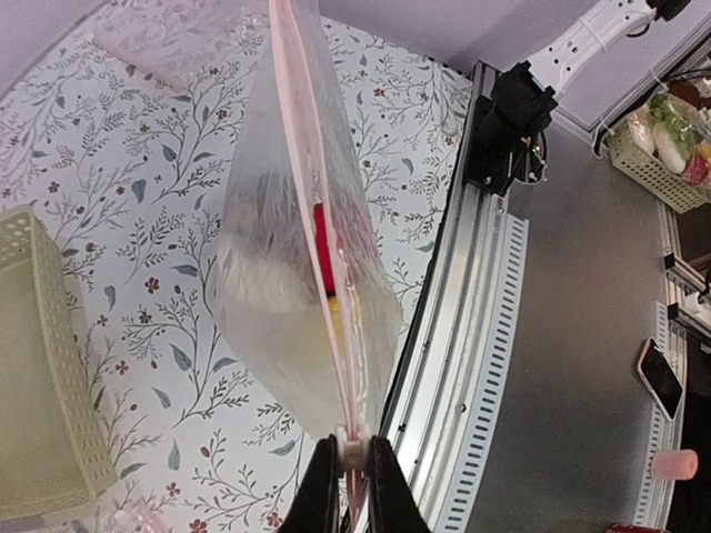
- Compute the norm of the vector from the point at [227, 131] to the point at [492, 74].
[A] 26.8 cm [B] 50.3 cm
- B
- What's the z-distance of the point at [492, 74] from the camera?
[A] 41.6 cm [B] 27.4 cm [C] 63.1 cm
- C
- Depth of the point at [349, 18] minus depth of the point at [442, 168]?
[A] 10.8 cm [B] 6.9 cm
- A
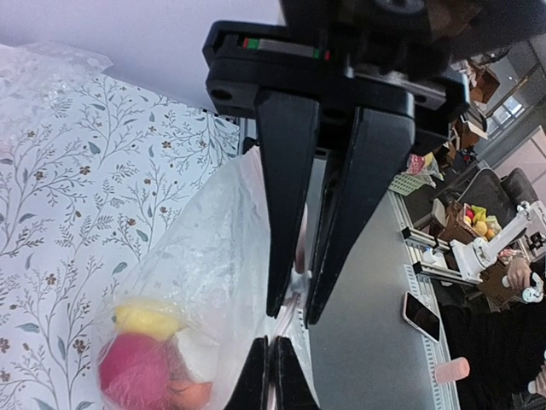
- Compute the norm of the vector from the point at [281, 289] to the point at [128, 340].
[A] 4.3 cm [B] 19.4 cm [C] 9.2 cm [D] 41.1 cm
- B
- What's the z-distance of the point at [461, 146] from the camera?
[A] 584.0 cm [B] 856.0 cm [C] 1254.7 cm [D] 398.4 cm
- D
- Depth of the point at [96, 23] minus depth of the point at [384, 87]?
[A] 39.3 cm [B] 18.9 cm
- A
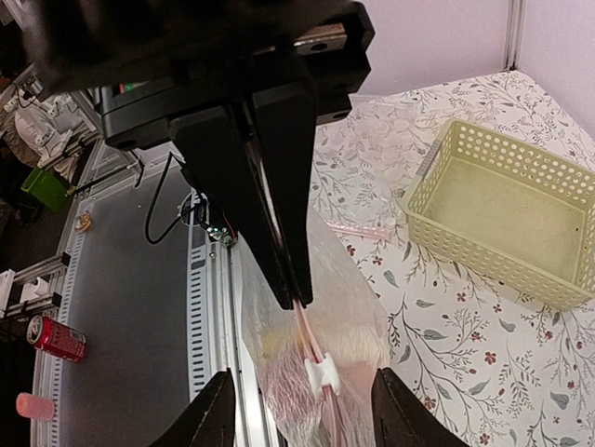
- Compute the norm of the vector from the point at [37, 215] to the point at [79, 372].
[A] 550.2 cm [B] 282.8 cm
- B
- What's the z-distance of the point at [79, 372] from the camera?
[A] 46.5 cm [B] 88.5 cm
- A
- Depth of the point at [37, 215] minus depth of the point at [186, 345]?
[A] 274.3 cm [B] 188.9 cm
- B
